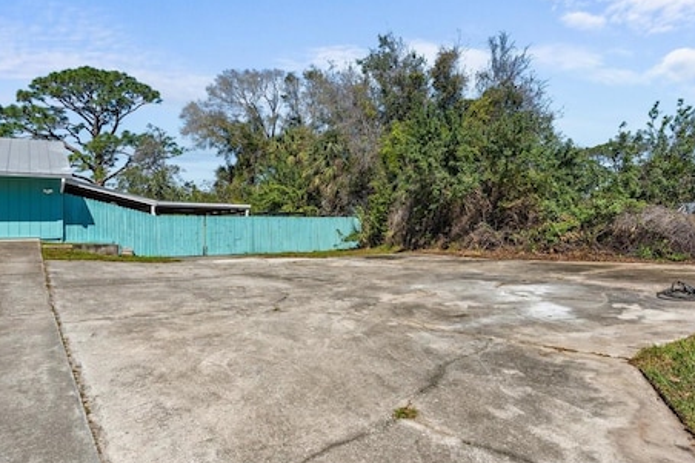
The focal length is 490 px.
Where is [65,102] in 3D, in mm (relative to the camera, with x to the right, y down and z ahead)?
(-17833, -8179, 30716)

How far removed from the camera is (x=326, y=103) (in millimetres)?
29945

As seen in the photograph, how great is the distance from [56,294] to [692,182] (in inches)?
574

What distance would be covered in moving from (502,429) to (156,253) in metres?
14.9

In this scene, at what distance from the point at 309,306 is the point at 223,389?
9.53 feet

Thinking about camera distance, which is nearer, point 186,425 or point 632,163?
point 186,425

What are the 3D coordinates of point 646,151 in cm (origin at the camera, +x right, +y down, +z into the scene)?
(843, -226, 1389)

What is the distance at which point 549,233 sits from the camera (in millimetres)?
13723

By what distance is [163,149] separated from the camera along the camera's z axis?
33233 mm

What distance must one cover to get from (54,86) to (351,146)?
20687 millimetres

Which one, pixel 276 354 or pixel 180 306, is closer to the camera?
pixel 276 354

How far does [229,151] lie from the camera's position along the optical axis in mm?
33900

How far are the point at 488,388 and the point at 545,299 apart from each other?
13.0 ft

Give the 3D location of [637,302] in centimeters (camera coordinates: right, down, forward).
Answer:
(397, 96, 679)

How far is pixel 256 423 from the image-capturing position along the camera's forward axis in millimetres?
2886

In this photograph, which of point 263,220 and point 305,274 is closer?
point 305,274

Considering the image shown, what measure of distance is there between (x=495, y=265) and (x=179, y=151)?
27512 millimetres

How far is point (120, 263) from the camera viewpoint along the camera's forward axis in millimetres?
10620

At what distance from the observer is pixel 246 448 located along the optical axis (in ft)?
8.53

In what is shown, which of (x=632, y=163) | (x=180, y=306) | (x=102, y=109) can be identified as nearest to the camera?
(x=180, y=306)

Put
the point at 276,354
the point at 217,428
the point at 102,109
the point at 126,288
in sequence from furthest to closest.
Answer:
the point at 102,109 → the point at 126,288 → the point at 276,354 → the point at 217,428

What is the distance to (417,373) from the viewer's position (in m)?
3.83

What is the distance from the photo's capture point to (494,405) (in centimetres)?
324
